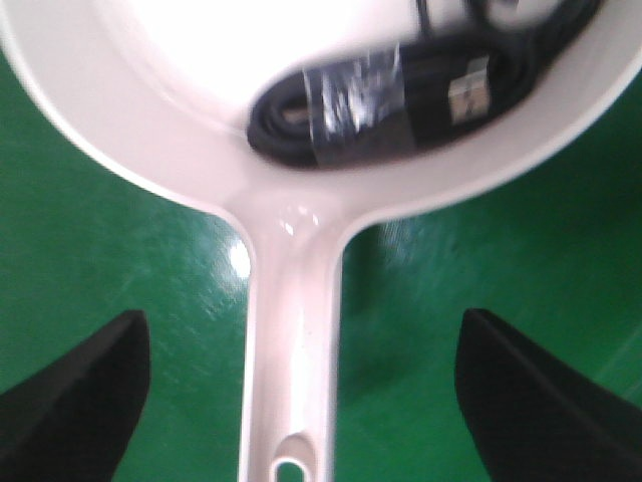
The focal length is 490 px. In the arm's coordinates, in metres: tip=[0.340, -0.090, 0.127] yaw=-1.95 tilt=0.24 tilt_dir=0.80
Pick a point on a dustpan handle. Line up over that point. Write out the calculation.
Dustpan handle: at (292, 341)
Going straight down, the gripper lands at: (330, 287)
Gap right in the image ~ -0.012 m
Gap up in the image ~ -0.020 m
Image right, in the arm's axes = (cos(yaw), sin(yaw)) = (cos(-1.95), sin(-1.95)) = (-0.370, -0.929)
Image up, in the arm's axes = (-sin(yaw), cos(yaw)) = (0.929, -0.370)
Move = gap right * image right + gap up * image up = -0.012 * (-0.370, -0.929) + (-0.020) * (0.929, -0.370) = (-0.014, 0.019) m
New position = tip + move = (0.340, -0.090) + (-0.014, 0.019) = (0.326, -0.071) m
Distance to move = sqrt((-0.014)**2 + 0.019**2) = 0.024 m
Lined up already (within 0.02 m)? 0.024 >= 0.02, so no
